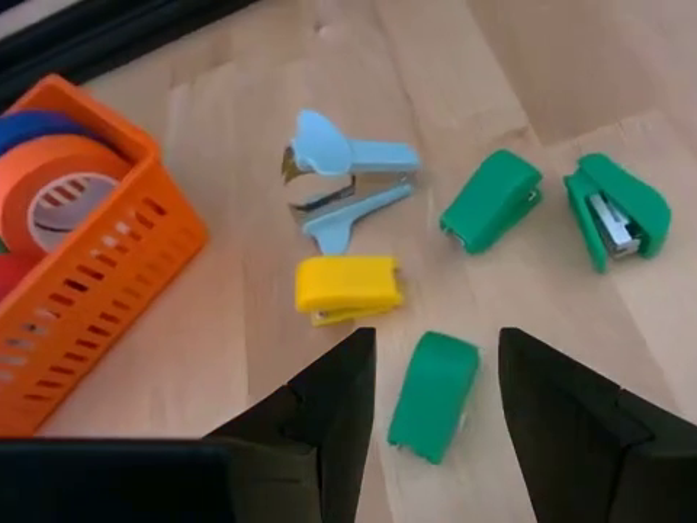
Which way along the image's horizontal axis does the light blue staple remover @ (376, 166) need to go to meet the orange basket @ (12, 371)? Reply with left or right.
Left
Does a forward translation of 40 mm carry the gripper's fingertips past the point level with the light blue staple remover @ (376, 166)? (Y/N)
N
